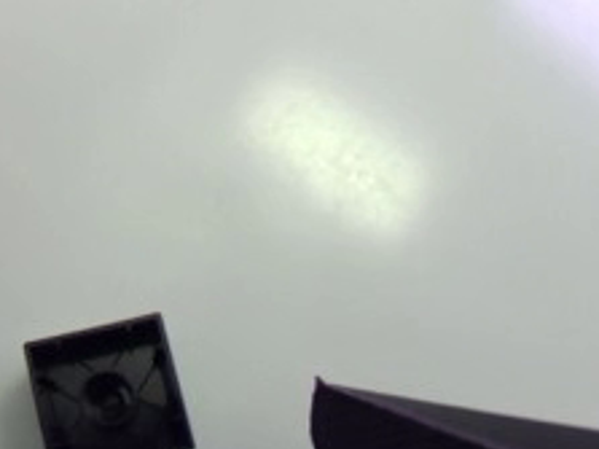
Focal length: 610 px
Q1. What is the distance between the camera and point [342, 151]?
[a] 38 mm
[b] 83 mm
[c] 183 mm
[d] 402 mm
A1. c

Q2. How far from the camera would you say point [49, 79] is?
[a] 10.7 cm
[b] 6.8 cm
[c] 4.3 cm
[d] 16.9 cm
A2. d

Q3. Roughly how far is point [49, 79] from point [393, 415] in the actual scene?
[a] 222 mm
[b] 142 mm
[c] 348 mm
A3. b

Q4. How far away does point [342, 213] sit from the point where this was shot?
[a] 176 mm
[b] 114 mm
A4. a

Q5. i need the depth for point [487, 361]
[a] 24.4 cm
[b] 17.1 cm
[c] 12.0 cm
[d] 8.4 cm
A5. b

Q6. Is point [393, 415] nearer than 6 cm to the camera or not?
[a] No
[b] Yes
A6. a

